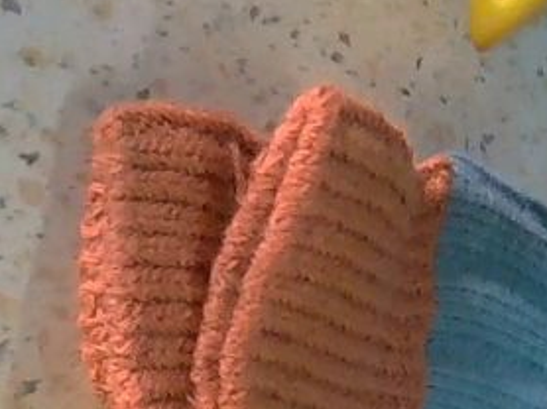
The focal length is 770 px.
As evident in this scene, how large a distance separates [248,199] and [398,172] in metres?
0.023

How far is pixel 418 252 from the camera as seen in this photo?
0.364 ft

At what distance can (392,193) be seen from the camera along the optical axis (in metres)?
0.102

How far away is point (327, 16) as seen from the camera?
115 mm

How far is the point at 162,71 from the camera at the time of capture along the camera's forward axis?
97 mm

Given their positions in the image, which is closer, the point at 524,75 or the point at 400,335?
the point at 400,335

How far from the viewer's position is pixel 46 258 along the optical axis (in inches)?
3.37

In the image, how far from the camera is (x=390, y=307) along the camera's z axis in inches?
4.14

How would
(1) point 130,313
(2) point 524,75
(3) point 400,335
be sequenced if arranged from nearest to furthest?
1. (1) point 130,313
2. (3) point 400,335
3. (2) point 524,75

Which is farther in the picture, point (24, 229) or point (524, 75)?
point (524, 75)

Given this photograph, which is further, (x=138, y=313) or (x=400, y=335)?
(x=400, y=335)

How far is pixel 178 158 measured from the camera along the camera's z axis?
89mm

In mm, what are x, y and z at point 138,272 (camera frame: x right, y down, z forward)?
(-15, 7, 83)

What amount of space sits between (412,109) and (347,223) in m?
0.036

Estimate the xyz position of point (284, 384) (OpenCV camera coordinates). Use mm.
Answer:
(1, 21, 88)

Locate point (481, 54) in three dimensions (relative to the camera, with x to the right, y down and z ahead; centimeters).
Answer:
(3.5, -2.5, 13.6)

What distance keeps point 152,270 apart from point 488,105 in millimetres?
76

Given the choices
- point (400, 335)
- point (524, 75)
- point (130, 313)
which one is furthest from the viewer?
point (524, 75)

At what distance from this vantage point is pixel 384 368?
0.340ft

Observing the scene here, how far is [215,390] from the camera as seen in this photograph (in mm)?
82

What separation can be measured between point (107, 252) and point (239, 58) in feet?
0.115

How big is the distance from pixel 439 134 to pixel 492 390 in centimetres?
4.2
